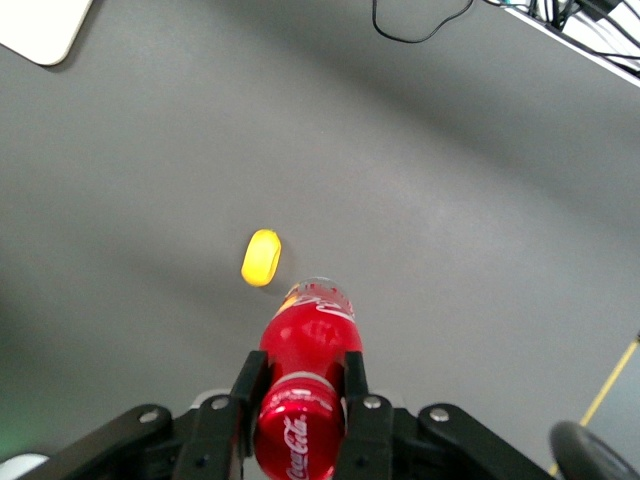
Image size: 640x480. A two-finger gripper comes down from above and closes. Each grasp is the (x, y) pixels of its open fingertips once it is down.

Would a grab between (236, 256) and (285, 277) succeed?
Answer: Yes

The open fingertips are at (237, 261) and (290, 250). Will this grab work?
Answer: Yes

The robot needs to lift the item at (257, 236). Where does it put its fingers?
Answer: [[243, 250], [284, 263]]

